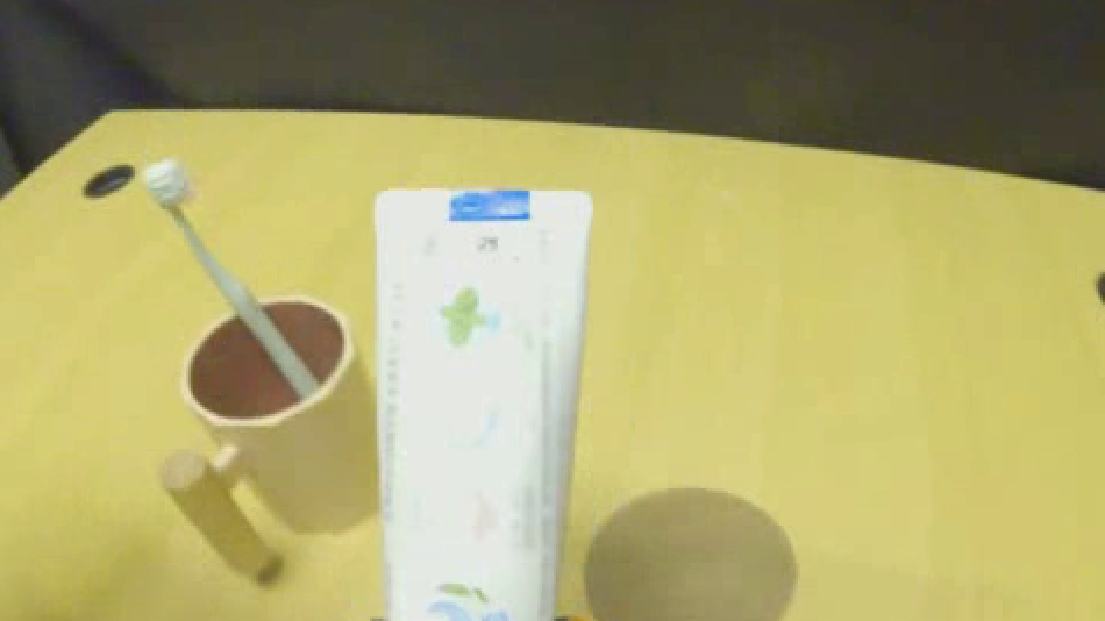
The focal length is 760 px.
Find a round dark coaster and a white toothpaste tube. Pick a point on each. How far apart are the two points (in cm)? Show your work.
Round dark coaster: pixel (692, 573), depth ≈ 32.3 cm
White toothpaste tube: pixel (482, 424), depth ≈ 11.3 cm
Difference across the image ≈ 13.8 cm
Depth difference = 32.3 − 11.3 = 21.0 cm
Distance = √(difference across the image² + depth difference²) = √(13.8² + 21.0²) = 25.1 cm
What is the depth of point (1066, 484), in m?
0.318
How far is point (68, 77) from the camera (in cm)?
79.8
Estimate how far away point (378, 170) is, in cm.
61.9
